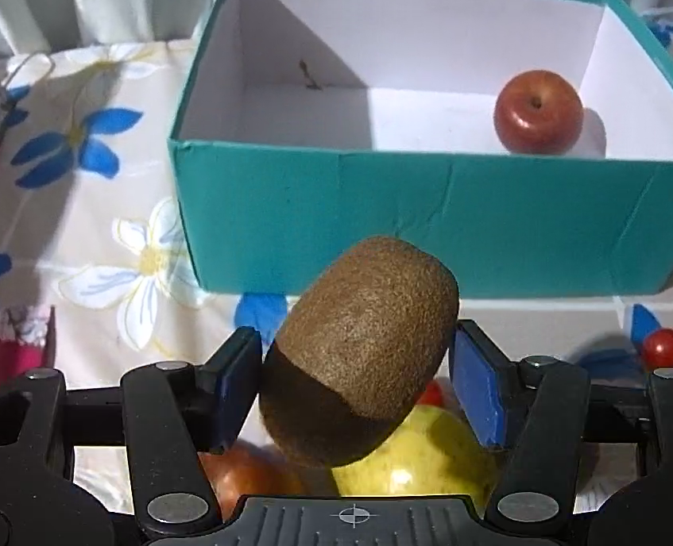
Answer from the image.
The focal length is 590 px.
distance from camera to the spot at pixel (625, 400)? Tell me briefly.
Close to 3.6 inches.
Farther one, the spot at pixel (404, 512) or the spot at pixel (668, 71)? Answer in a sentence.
That's the spot at pixel (668, 71).
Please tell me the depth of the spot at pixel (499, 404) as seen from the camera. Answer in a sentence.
Its depth is about 4.2 inches.
